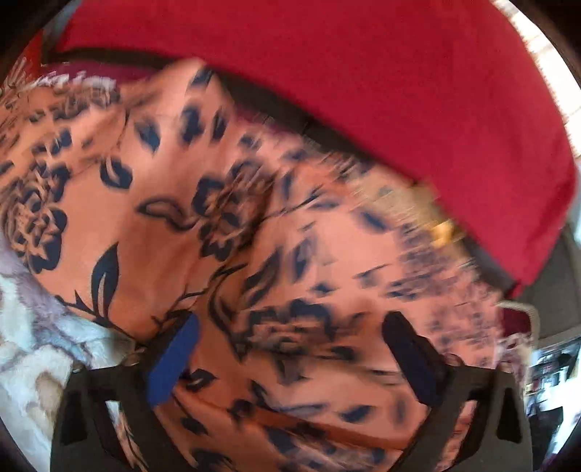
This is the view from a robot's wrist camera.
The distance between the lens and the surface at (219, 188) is 5.1 inches.
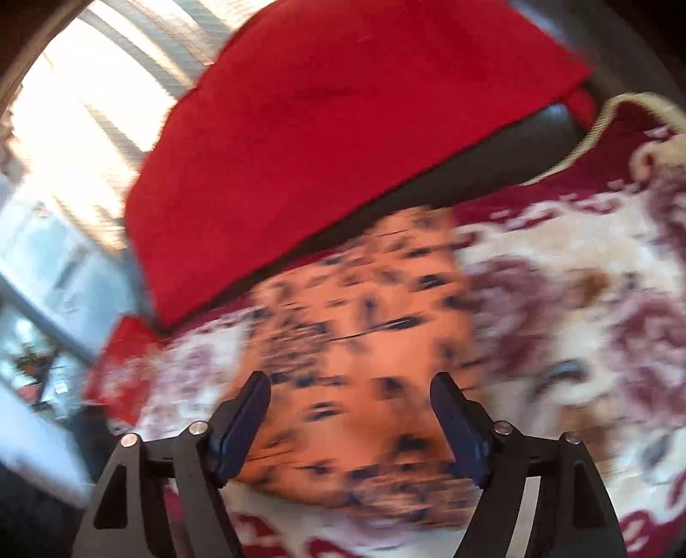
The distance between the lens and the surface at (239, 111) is 16.6 inches.
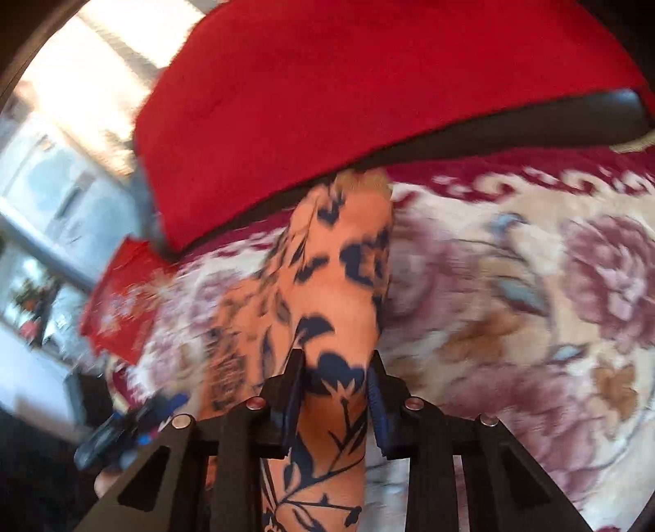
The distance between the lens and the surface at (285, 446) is 2.6 inches.
